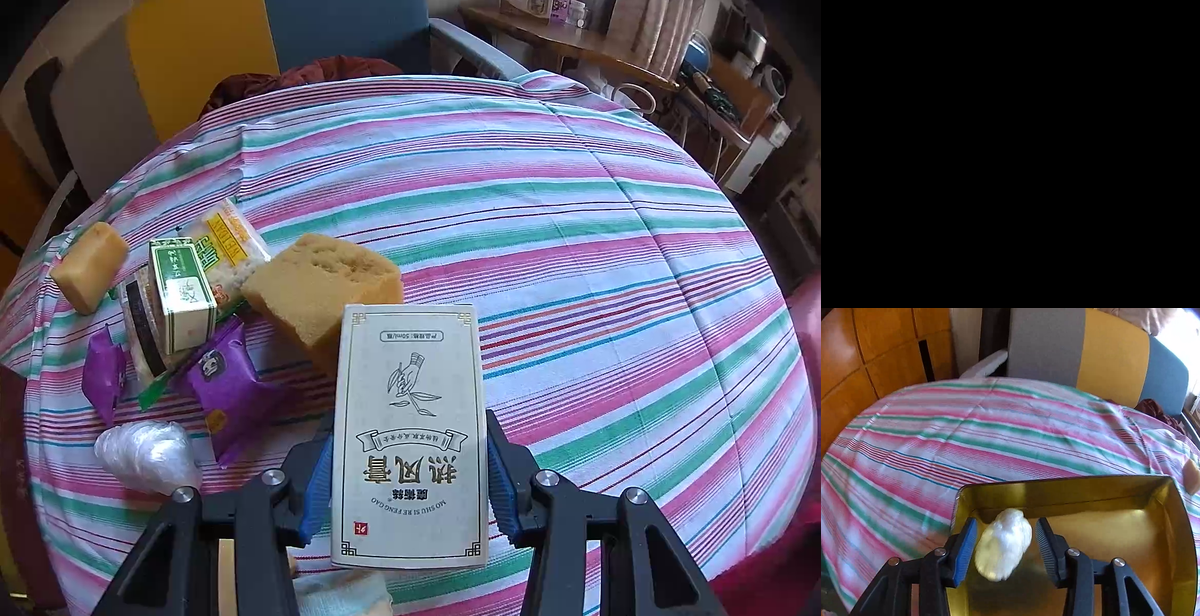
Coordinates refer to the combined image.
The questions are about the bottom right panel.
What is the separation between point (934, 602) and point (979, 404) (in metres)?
0.325

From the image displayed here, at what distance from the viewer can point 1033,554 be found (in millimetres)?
142

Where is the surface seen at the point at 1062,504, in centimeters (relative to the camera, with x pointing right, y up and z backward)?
(5.9, -4.7, -17.2)

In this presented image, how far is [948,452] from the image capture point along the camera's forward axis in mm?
230

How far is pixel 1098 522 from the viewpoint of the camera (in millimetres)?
159

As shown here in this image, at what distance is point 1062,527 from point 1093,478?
0.206 ft

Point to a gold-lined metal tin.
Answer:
(1178, 531)

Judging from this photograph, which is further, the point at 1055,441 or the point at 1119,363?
the point at 1119,363

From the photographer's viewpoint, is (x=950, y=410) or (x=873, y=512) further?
(x=950, y=410)

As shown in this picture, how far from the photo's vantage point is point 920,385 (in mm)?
406

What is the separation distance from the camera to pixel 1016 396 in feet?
1.063

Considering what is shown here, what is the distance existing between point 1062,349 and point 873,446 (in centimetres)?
84.8

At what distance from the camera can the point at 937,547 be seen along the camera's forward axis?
14.4 cm

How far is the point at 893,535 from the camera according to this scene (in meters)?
0.146

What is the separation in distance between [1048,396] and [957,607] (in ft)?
1.233

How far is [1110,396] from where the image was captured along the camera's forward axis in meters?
0.687

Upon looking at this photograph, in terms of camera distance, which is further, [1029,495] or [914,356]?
[914,356]

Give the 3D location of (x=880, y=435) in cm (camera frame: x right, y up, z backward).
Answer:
(-29.6, 7.1, -27.5)
